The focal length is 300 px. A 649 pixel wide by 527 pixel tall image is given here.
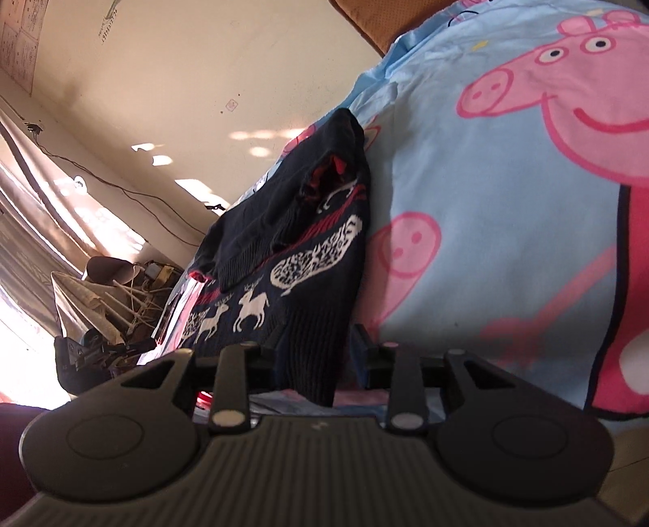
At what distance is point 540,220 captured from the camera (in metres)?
0.093

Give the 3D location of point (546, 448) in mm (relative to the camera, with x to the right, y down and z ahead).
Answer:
(45, 38, 40)

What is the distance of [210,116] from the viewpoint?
2.114 ft

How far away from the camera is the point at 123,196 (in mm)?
874

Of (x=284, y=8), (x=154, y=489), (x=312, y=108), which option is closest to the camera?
(x=154, y=489)

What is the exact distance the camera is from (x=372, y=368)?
0.087m

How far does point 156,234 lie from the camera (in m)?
0.928

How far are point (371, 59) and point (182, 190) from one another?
69.9 centimetres

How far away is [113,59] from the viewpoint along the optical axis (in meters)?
0.522

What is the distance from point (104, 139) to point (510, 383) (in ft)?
3.793

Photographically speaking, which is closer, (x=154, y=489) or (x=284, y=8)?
(x=154, y=489)

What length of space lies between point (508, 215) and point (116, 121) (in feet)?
3.391

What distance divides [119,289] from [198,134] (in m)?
0.595

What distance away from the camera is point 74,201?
2.695 ft

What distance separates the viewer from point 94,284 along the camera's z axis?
0.771m

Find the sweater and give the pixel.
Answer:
[292, 251]

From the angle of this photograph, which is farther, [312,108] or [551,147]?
[312,108]

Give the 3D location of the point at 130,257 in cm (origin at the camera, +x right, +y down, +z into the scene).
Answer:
(-76.0, -2.9, 97.6)
